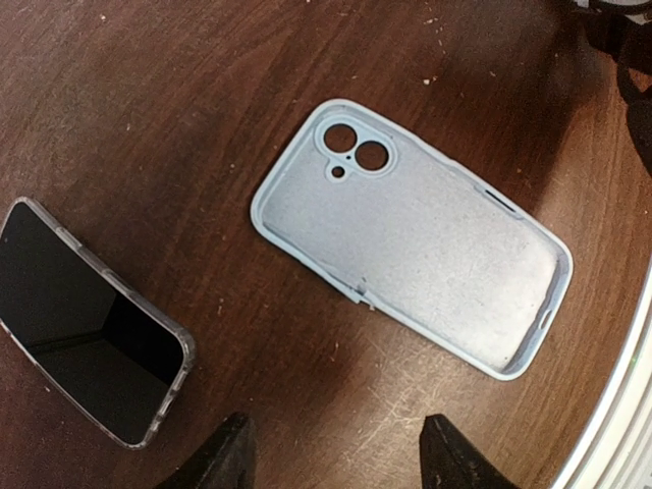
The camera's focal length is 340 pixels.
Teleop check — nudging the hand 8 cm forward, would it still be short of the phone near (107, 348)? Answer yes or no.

No.

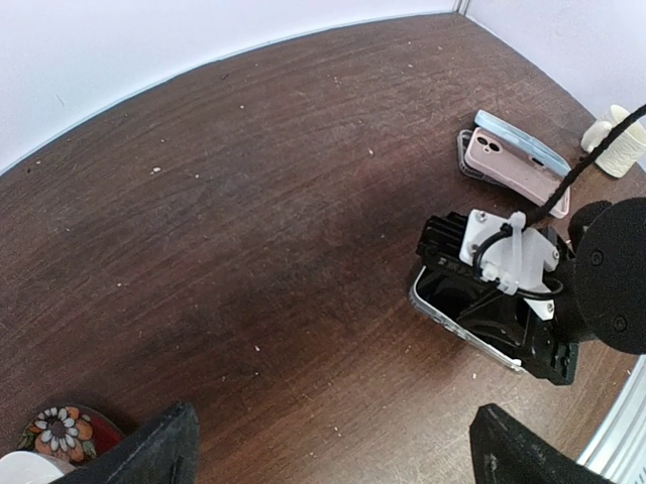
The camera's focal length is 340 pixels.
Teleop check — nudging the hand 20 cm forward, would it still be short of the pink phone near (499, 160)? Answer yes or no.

Yes.

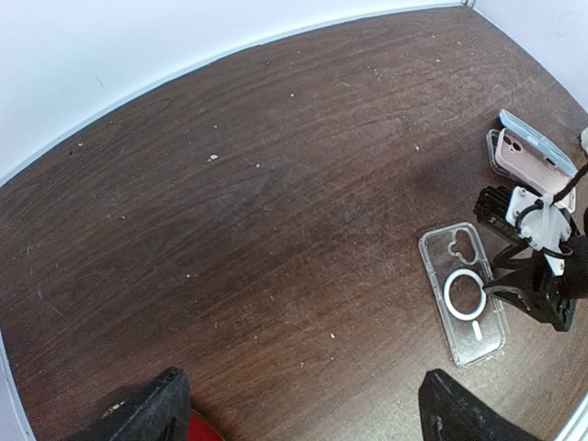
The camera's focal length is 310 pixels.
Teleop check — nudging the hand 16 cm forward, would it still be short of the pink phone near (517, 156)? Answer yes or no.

Yes.

